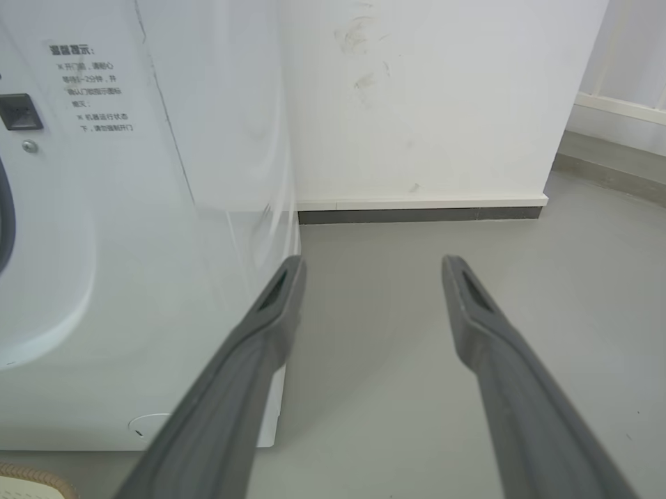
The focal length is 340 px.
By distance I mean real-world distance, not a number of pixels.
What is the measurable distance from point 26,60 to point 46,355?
0.930ft

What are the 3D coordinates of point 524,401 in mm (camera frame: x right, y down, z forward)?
(38, 30, 64)

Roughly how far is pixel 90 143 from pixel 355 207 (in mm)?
754

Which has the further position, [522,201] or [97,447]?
[522,201]

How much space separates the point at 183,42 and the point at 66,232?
172mm

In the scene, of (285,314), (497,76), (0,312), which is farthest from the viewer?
(497,76)

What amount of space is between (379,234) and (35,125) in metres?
0.77

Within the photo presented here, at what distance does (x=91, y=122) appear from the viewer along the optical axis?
21.0cm

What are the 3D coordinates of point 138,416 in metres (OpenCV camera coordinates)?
(-0.232, 0.200, 0.430)

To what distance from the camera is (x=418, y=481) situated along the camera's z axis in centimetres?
46.2

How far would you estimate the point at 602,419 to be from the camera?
1.618 ft

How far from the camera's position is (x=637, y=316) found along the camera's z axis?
25.32 inches

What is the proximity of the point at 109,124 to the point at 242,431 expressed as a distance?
0.21 metres

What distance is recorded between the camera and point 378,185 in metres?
0.91

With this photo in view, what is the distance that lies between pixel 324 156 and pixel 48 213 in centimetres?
65.4

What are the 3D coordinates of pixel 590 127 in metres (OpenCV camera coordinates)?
(1.031, -0.492, 1.265)

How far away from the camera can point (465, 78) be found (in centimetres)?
73.9

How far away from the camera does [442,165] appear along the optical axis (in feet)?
2.83

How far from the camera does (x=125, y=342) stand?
0.34 m

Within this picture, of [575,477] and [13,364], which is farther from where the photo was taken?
[13,364]

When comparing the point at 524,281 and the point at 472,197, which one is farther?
the point at 472,197

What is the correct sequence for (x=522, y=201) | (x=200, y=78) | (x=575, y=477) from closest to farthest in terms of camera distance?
1. (x=575, y=477)
2. (x=200, y=78)
3. (x=522, y=201)

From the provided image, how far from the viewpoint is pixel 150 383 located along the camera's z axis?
383 mm
